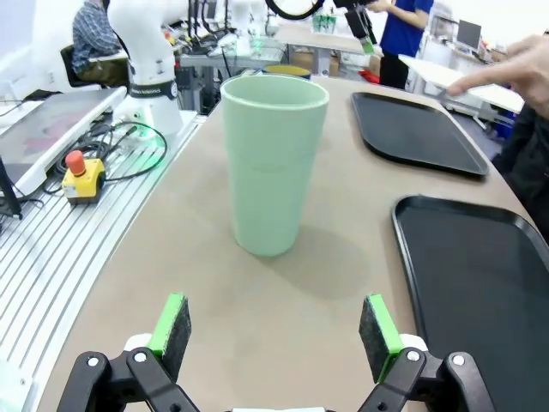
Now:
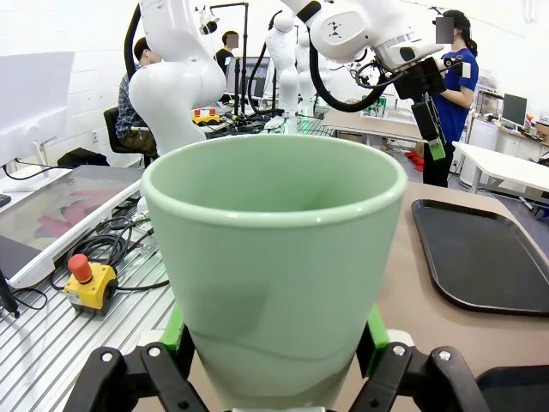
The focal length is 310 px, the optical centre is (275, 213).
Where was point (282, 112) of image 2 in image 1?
[235, 29]
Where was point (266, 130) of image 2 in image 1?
[220, 47]
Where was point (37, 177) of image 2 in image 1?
[12, 112]
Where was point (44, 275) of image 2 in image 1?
[37, 185]
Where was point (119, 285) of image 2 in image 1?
[107, 177]
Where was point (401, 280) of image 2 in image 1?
[339, 140]
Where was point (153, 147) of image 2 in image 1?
[110, 76]
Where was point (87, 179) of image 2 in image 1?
[61, 104]
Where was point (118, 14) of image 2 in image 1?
out of view
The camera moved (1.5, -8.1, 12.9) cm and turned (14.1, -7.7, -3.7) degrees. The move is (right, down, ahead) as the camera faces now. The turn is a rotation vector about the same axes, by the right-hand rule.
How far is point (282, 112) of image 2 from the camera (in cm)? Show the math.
In image 1: (235, 29)
Lens distortion: too large to triangulate
Depth ≈ 168.0 cm
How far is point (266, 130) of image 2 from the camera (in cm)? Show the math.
In image 1: (220, 47)
Lens distortion: too large to triangulate
Depth ≈ 168.5 cm
